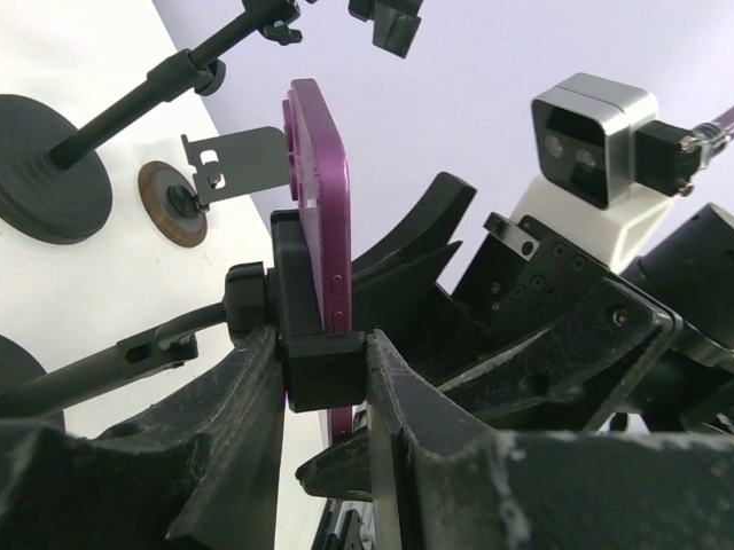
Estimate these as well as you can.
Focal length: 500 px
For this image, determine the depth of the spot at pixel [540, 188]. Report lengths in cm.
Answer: 22.9 centimeters
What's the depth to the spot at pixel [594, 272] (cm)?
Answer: 18.5 centimeters
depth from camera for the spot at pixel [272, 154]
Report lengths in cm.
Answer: 47.9 centimeters
